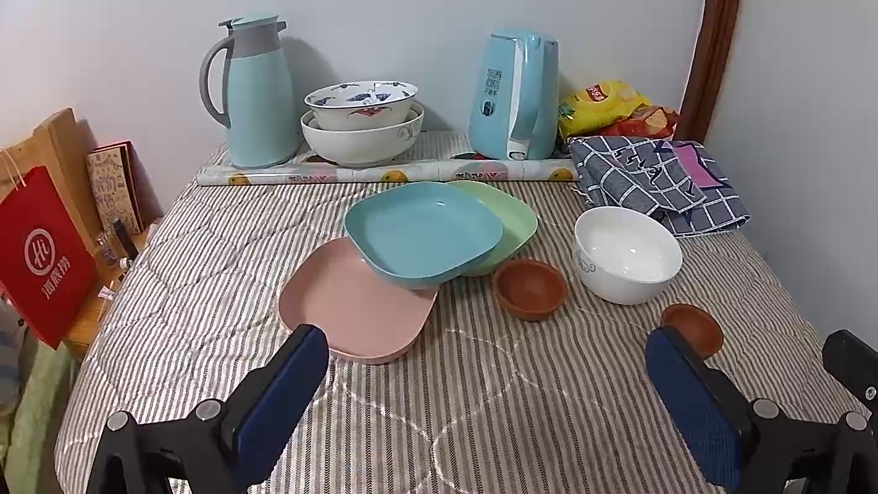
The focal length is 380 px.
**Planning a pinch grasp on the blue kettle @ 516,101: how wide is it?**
About 13.0 centimeters

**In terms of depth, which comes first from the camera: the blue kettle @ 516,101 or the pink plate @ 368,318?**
The pink plate

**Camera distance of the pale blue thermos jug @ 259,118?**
About 49.1 centimeters

